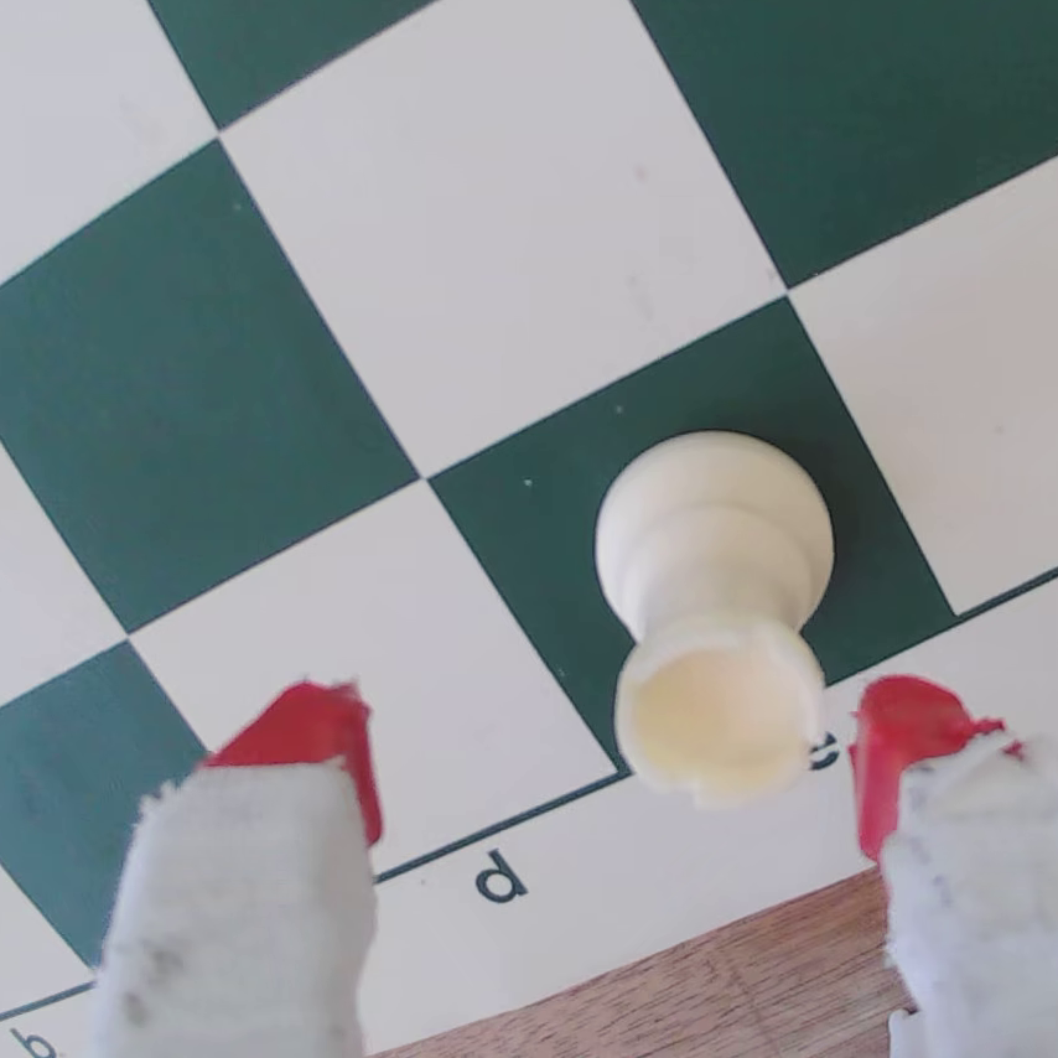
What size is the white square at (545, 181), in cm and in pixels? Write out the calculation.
True size ≈ 3.6 cm
Endpoints: (319, 307), (685, 105)
Apparent size = √((685 - 319)² + (307 - 105)²) = 418 px
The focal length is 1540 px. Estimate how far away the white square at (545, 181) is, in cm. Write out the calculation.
Depth = focal length · true size / apparent size = 1540 · 3.6 / 418 = 13.3 cm
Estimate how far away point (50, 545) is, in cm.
13.6
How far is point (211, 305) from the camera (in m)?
0.13
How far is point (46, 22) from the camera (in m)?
0.12
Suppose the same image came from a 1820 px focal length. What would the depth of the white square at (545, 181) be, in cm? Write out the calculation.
Depth = focal length · true size / apparent size = 1820 · 3.6 / 418 = 15.7 cm
